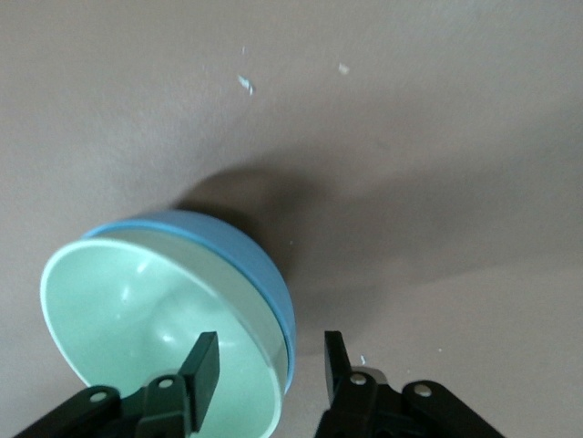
In the wrist cam view, is the blue bowl at <245, 252> up or down from where the gripper points, and by how much? A rough figure will do. Reply in plain English. Move 4 cm up.
How far does the arm still need to advance before the fingertips are even with the green bowl at <127, 310>? A rough figure will do. Reply in plain English. Close to 5 cm.
Is the green bowl at <127, 310> on the gripper's line, within 4 cm? Reply YES or NO. NO.
Checking alignment with the blue bowl at <245, 252>: does the arm go left or right? Reply in plain English. Going by the photo, left.
how far do the fingers have to go forward to get to the blue bowl at <245, 252>
A rough figure will do. Reply in plain English. I'd say 1 cm.
